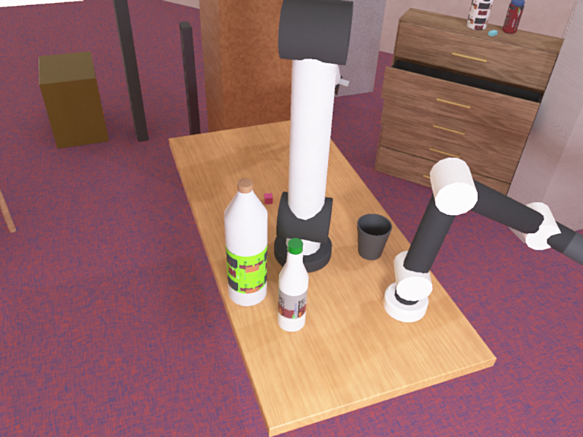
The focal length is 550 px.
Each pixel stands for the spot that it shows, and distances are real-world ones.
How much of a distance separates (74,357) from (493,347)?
5.334ft

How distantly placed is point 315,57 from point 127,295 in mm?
1655

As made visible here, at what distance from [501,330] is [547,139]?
85.2 centimetres

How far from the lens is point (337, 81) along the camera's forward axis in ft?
4.923

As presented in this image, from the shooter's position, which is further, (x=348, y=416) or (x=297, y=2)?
(x=348, y=416)

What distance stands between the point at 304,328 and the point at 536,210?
574 millimetres

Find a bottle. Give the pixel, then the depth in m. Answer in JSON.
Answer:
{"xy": [246, 245], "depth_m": 1.109}

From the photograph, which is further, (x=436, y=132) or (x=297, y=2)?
(x=436, y=132)

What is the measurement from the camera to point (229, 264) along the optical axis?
116.4 centimetres

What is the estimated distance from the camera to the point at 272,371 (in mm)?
1100

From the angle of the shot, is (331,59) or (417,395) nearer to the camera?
(331,59)

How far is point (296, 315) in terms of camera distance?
1.144 m

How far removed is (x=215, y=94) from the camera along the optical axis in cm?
254.1

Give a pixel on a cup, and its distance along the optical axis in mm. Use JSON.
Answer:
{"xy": [372, 243], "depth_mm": 1305}

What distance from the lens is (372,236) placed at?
1.286m

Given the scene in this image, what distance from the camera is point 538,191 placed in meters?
2.492

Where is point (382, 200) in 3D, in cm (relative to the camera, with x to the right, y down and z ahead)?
(48.0, -9.4, 287.1)

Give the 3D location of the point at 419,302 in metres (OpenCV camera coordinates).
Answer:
(0.282, 0.186, 1.207)

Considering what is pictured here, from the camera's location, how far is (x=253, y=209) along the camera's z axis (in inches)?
42.35
